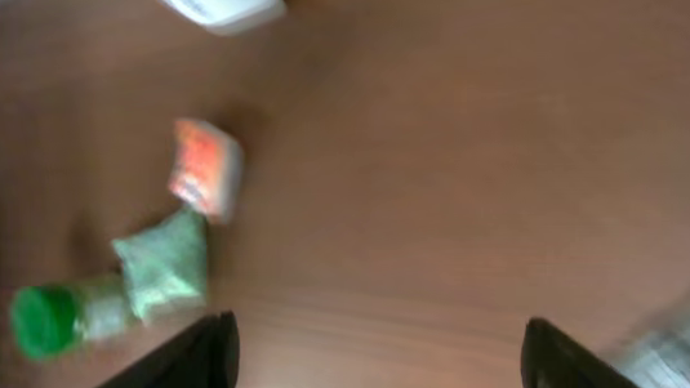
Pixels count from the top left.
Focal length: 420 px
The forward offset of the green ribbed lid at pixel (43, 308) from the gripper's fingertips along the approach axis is 8.8 in.
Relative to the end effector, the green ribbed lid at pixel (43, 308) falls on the left.
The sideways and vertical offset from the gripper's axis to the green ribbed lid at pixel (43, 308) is 11.7 in to the left and 7.4 in down.
